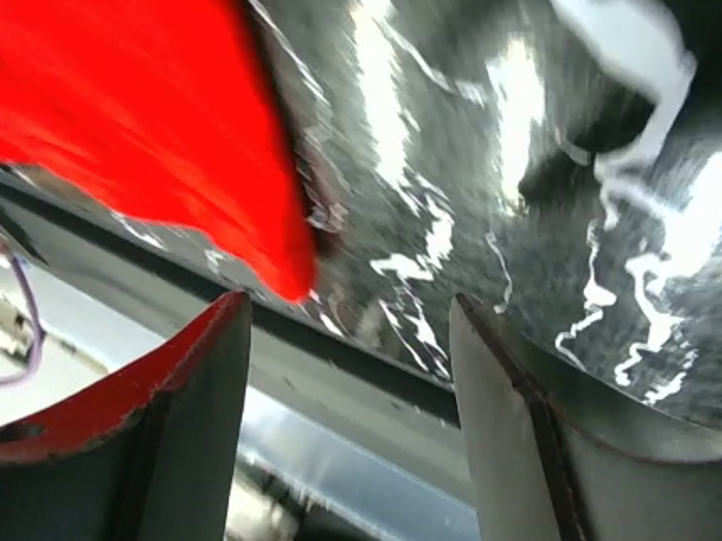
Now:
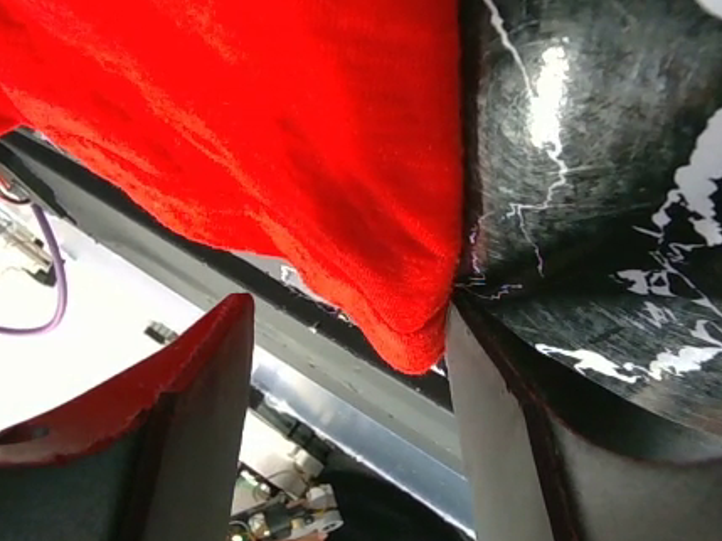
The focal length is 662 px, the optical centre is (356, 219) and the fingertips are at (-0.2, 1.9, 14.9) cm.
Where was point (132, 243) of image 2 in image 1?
[98, 274]
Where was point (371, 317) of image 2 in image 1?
[253, 252]
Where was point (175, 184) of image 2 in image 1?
[111, 169]
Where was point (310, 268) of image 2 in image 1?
[214, 226]
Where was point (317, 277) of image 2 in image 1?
[219, 233]
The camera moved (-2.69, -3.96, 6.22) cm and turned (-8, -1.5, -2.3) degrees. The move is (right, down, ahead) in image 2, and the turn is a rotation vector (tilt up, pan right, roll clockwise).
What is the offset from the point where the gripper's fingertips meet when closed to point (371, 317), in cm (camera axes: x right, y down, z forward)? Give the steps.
Same point in image 1: (253, 252)
Lens distortion: small
Corrected for the turn = (253, 252) rotated by (8, 1.5, 2.3) degrees = (271, 156)
Shift in y = 156 - 317 = -161 px
Pixels from centre = 156 - 219 = -63 px
Depth = (focal length * move down - pixels from centre * move ahead) / shift = (662 * (-3.96) - (-63) * 6.22) / (-161) = (-2621.52 - (-391.86)) / (-161) = -2229.66 / (-161) = 13.8 cm
Right of the camera = (x - centre x) * depth / focal length = (371 - 356) * 13.8 / 662 = 0.3 cm
Down from the camera = (y - centre y) * depth / focal length = (317 - 219) * 13.8 / 662 = 2.0 cm
From the fingertips = (right, down, depth) - fingertips = (0.3, 2.0, 13.8) - (-0.2, 1.9, 14.9) = (0.5, 0.1, -1.1) cm
If I closed now, would that point be between the fingertips? yes
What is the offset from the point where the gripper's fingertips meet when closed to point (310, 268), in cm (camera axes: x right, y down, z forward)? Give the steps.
Same point in image 1: (214, 226)
Lens distortion: small
Corrected for the turn = (214, 226) rotated by (8, 1.5, 2.3) degrees = (233, 128)
Shift in y = 128 - 268 = -140 px
Pixels from centre = 128 - 219 = -91 px
Depth = (focal length * move down - pixels from centre * move ahead) / shift = (662 * (-3.96) - (-91) * 6.22) / (-140) = (-2621.52 - (-566.02)) / (-140) = -2055.5 / (-140) = 14.7 cm
Right of the camera = (x - centre x) * depth / focal length = (310 - 356) * 14.7 / 662 = -1.0 cm
Down from the camera = (y - centre y) * depth / focal length = (268 - 219) * 14.7 / 662 = 1.1 cm
From the fingertips = (right, down, depth) - fingertips = (-1.0, 1.1, 14.7) - (-0.2, 1.9, 14.9) = (-0.8, -0.8, -0.2) cm
If I closed now, would that point be between the fingertips? yes
